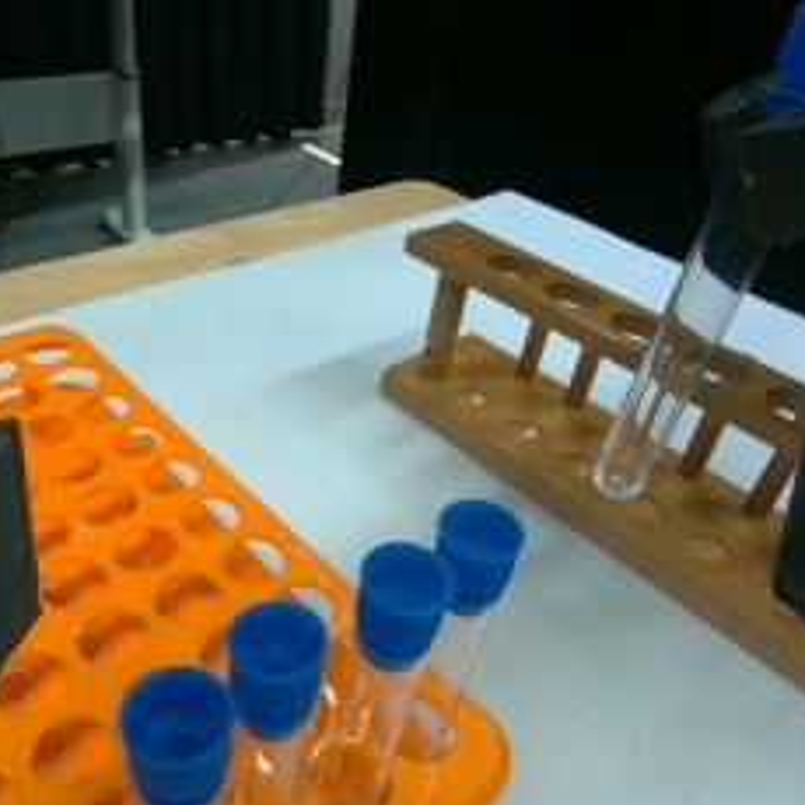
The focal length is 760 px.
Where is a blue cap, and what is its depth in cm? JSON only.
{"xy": [176, 708], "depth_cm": 11.1}
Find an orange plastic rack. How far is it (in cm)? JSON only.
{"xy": [166, 547], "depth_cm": 22.8}
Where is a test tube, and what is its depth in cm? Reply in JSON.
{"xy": [278, 635], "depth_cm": 12.2}
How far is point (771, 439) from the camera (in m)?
0.243
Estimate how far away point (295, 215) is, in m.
0.605
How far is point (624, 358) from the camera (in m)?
0.272
